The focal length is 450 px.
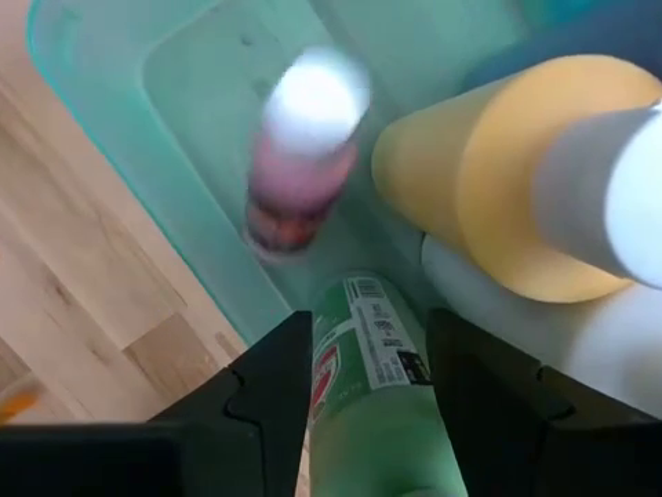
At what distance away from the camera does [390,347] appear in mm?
133

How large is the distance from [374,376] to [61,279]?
181 millimetres

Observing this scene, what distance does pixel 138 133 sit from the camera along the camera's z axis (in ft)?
0.69

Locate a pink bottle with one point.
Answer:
(295, 152)

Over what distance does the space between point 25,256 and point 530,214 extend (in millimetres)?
232

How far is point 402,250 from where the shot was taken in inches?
8.98

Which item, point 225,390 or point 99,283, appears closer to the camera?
point 225,390

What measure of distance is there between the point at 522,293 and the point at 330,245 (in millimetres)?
140

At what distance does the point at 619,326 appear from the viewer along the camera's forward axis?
0.09 meters

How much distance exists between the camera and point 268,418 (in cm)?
6.2

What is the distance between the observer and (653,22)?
0.09 meters

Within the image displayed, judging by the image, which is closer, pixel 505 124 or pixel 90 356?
pixel 505 124

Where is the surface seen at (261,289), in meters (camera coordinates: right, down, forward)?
(-0.035, 0.021, 0.228)

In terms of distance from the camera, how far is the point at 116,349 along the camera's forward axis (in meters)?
0.23

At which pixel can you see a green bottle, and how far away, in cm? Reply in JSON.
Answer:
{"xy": [370, 362], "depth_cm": 12.5}

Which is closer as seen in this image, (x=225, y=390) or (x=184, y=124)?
(x=225, y=390)

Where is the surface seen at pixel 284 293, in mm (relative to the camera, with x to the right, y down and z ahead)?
(-24, 23, 229)

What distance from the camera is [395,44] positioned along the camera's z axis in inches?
8.19

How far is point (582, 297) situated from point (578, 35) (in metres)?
0.07
